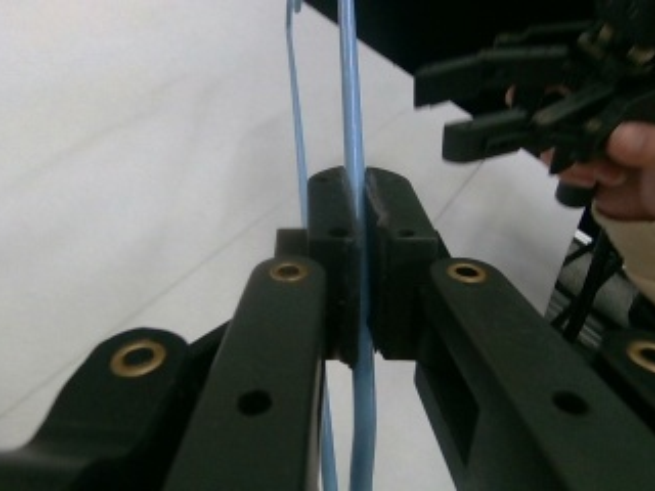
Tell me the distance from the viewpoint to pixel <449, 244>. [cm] Close to 35.2 cm.
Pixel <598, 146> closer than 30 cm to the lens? yes
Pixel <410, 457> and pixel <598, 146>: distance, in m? approx 0.189 m
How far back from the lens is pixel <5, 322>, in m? Depth: 0.212 m.
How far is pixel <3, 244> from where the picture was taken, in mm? Its depth is about 235 mm.
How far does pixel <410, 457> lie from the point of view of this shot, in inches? It's roughly 9.4 in from the lens.
